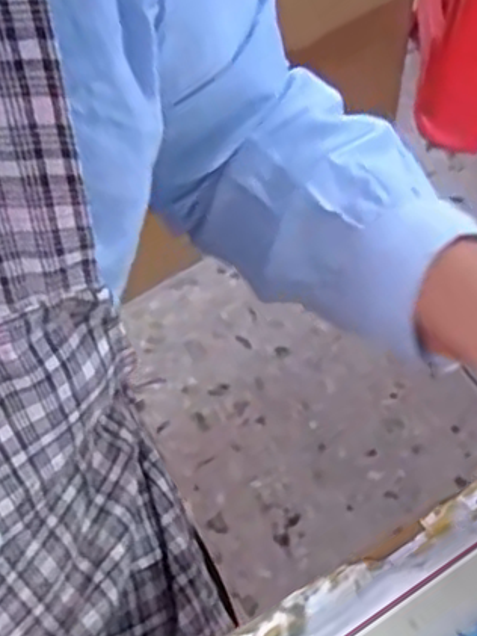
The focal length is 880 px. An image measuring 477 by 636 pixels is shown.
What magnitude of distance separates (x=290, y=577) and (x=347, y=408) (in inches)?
9.96

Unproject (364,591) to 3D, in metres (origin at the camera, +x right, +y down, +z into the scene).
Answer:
(0.051, 0.111, 0.345)

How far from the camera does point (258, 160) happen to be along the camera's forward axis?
0.40 metres

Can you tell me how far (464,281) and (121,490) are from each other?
20.9cm

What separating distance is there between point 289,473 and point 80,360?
889 mm

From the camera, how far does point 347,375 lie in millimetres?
1249

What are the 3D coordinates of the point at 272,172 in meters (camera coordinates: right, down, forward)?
(0.016, -0.062, 0.393)

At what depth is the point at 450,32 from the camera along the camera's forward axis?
4.828ft

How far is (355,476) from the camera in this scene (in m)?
1.16

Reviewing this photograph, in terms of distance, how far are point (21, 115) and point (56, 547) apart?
232mm

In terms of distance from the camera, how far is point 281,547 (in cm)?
111.3

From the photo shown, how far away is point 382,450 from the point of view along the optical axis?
1.18 meters

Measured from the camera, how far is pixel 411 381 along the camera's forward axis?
1237mm

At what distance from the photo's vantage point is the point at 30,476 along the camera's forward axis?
31.2cm

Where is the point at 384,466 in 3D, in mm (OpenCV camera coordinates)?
(197, 200, 1160)

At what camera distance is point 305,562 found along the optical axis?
1105 millimetres
